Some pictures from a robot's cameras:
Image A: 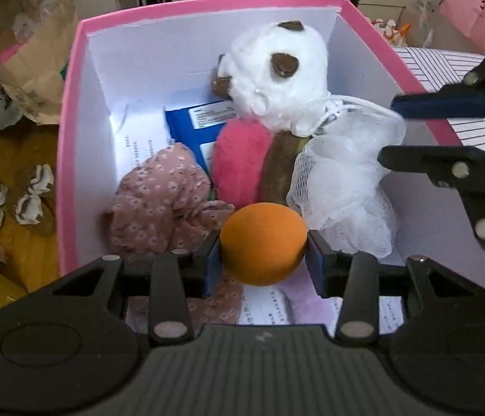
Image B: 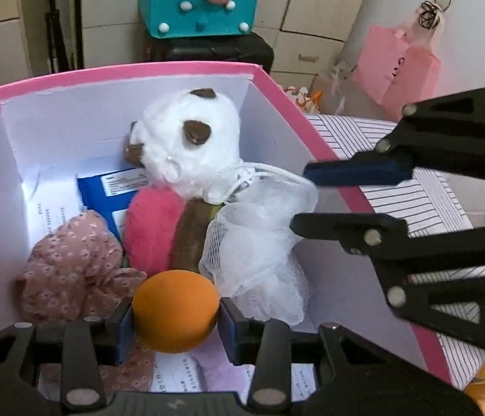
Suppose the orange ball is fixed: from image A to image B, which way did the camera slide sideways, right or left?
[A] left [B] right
B

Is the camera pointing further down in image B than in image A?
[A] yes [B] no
B

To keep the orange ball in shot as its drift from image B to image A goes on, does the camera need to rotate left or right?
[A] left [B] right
B

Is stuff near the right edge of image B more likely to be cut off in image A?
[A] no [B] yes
B

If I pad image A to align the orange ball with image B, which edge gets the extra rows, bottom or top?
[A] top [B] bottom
A

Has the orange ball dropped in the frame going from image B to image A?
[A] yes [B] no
B

